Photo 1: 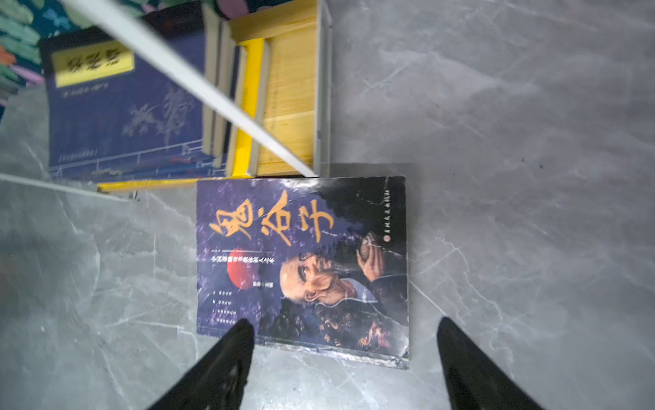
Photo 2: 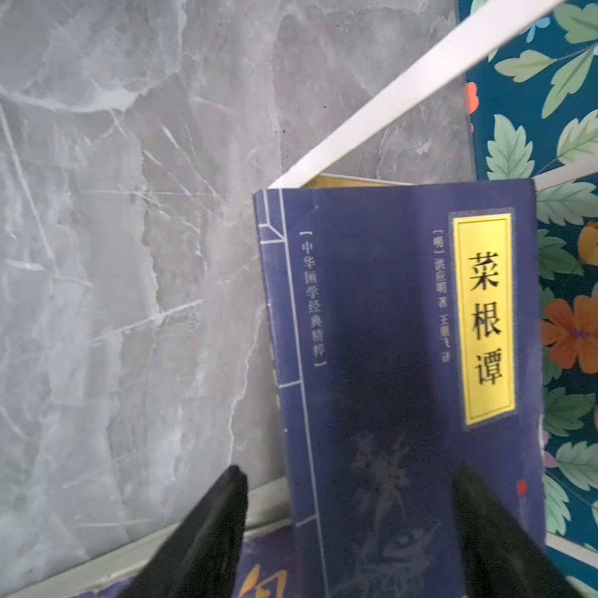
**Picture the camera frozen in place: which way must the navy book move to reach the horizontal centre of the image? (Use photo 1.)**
Right.

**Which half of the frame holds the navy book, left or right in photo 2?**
Right.

